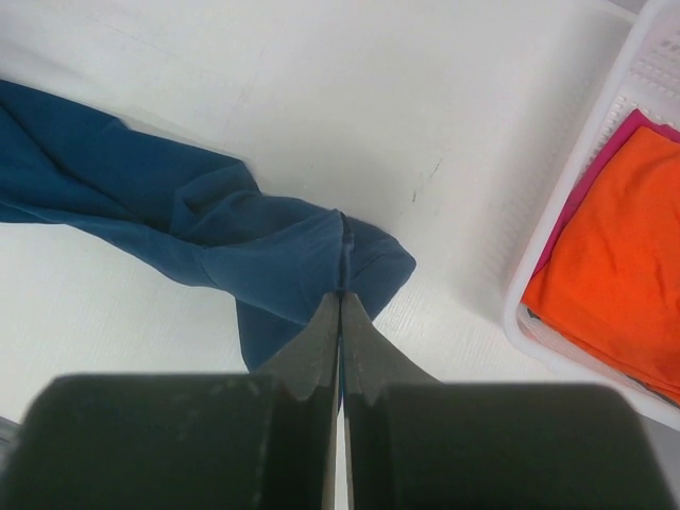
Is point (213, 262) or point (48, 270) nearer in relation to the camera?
point (213, 262)

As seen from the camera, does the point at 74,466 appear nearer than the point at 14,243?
Yes

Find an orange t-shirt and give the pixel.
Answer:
(621, 250)

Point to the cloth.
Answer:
[266, 244]

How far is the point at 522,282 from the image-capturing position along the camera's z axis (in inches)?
14.26

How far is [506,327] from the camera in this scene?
365 millimetres

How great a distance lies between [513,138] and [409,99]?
125 mm

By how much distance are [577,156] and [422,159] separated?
15.6 cm

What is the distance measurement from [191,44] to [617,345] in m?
0.553

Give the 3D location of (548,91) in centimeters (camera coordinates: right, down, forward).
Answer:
(23.4, -19.1, 46.5)

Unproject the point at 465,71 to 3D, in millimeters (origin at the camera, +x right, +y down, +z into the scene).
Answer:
(139, -212, 461)

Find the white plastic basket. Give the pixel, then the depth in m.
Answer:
[531,266], 0.362 m

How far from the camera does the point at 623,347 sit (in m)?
0.413

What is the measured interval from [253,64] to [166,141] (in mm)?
128

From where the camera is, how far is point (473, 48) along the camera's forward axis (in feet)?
1.514

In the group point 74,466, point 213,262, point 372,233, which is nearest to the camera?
point 74,466

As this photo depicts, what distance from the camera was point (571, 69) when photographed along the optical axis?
46.5 centimetres

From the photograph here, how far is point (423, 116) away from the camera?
1.513 ft

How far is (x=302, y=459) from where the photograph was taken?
2.19 inches

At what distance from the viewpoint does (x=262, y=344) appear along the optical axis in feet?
1.462
